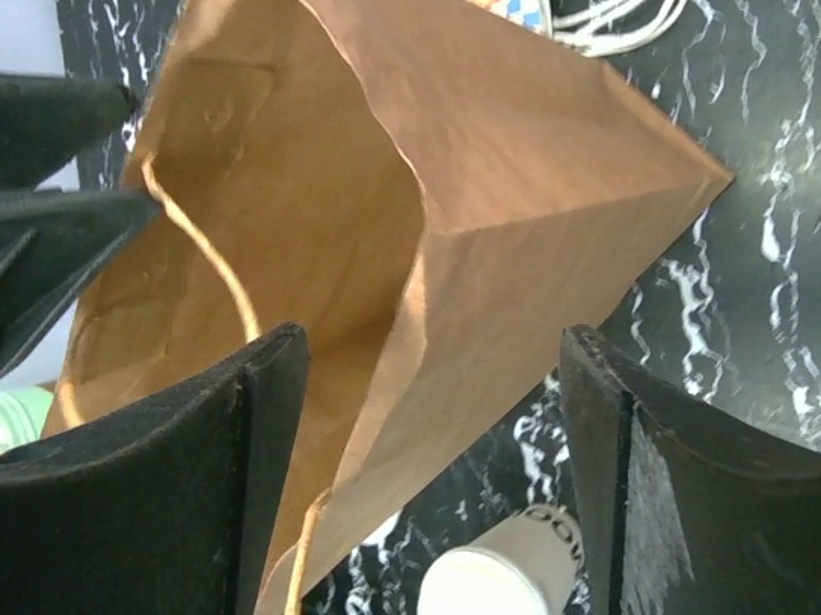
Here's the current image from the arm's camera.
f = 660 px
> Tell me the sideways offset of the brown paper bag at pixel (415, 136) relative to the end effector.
My estimate is 0.4 centimetres to the left.
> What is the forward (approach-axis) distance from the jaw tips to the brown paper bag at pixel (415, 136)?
5.4 centimetres.
